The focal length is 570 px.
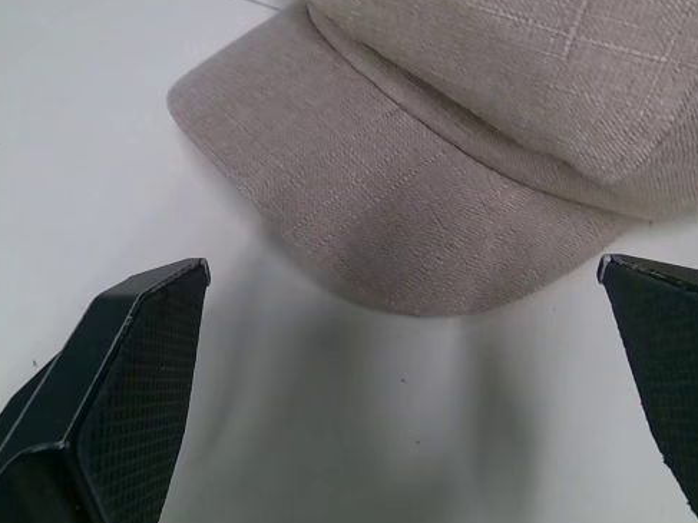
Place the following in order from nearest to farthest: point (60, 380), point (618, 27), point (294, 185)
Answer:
point (60, 380), point (618, 27), point (294, 185)

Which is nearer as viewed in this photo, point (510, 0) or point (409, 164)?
point (510, 0)

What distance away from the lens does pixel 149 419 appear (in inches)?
2.92

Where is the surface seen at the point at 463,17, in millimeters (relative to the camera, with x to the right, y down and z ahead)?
(26, -54, 126)

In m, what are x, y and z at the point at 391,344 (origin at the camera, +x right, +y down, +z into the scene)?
(0.011, 0.022, 0.155)

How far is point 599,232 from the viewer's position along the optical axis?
0.567 ft

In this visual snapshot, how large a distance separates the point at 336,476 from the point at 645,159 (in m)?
0.10

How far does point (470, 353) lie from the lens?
0.511 feet

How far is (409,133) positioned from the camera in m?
0.17

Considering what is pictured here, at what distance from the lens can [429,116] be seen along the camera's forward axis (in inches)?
6.80

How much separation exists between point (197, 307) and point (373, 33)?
9.4 centimetres

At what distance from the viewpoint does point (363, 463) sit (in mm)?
138

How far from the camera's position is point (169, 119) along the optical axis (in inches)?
7.60

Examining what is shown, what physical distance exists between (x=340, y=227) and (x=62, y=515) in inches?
4.44

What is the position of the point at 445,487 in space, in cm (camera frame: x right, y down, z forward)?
(2.3, 5.4, 13.7)

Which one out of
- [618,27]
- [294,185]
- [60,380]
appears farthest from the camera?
[294,185]

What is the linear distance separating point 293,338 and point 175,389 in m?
0.07

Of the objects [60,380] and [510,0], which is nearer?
[60,380]

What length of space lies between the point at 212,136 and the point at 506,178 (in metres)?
0.09

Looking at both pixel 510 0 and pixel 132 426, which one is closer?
pixel 132 426

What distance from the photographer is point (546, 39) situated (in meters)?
0.12

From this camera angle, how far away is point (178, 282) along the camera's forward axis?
8.6 centimetres

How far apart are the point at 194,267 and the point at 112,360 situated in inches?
1.19
